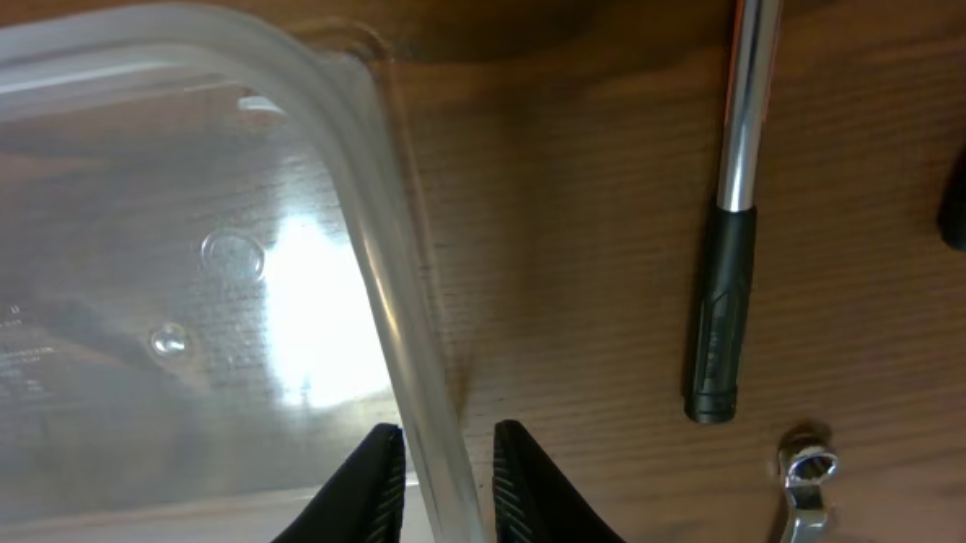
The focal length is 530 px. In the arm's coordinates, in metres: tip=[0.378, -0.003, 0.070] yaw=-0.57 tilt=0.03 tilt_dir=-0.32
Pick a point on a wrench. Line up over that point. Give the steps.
Wrench: pixel (808, 460)
Spot straight below the gripper: (432, 273)
Gap right in the image ≈ 0.145 m
Gap up in the image ≈ -0.078 m
Image right, in the arm's axes = (cos(yaw), sin(yaw)) = (cos(-0.57), sin(-0.57)) = (0.842, -0.540)
Image up, in the arm's axes = (-sin(yaw), cos(yaw)) = (0.540, 0.842)
Move = gap right * image right + gap up * image up = 0.145 * (0.842, -0.540) + (-0.078) * (0.540, 0.842) = (0.080, -0.144) m
Target = tip + move = (0.378, -0.003) + (0.080, -0.144) = (0.458, -0.147) m
Distance to move = sqrt(0.080^2 + (-0.144)^2) = 0.165 m
Lined up to begin with (within 0.02 m)? 0.165 >= 0.02, so no
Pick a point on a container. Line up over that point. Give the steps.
Container: pixel (178, 328)
Spot straight below the gripper: (432, 273)
Gap right in the image ≈ -0.086 m
Gap up in the image ≈ -0.021 m
Image right, in the arm's axes = (cos(yaw), sin(yaw)) = (cos(-0.57), sin(-0.57)) = (0.842, -0.540)
Image up, in the arm's axes = (-sin(yaw), cos(yaw)) = (0.540, 0.842)
Move = gap right * image right + gap up * image up = -0.086 * (0.842, -0.540) + (-0.021) * (0.540, 0.842) = (-0.084, 0.029) m
Target = tip + move = (0.378, -0.003) + (-0.084, 0.029) = (0.294, 0.026) m
Distance to move = sqrt((-0.084)^2 + 0.029^2) = 0.089 m
Lined up to begin with (within 0.02 m)? 0.089 >= 0.02, so no
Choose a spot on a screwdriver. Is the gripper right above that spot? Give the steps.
Screwdriver: pixel (711, 388)
Spot straight below the gripper: (432, 273)
Gap right in the image ≈ 0.095 m
Gap up in the image ≈ -0.039 m
Image right, in the arm's axes = (cos(yaw), sin(yaw)) = (cos(-0.57), sin(-0.57)) = (0.842, -0.540)
Image up, in the arm's axes = (-sin(yaw), cos(yaw)) = (0.540, 0.842)
Move = gap right * image right + gap up * image up = 0.095 * (0.842, -0.540) + (-0.039) * (0.540, 0.842) = (0.059, -0.084) m
Target = tip + move = (0.378, -0.003) + (0.059, -0.084) = (0.437, -0.087) m
Distance to move = sqrt(0.059^2 + (-0.084)^2) = 0.103 m
Lined up (within 0.02 m)? 0.103 >= 0.02, so no
